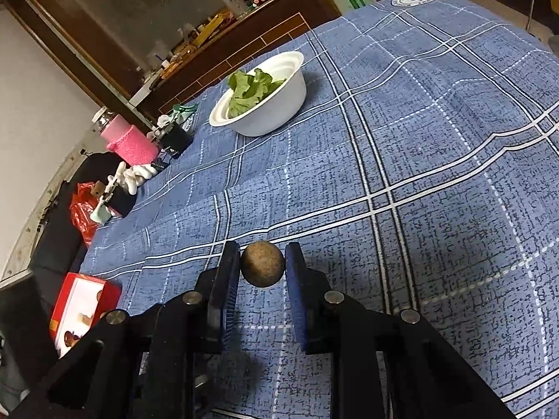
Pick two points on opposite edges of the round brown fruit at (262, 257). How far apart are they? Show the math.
Actual span ≈ 2.3 cm
Edges: (262, 240), (262, 288)
Span in the image = 288 - 240 = 48 px
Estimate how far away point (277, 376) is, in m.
0.125
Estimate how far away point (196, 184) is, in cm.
34.6
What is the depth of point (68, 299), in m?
0.401
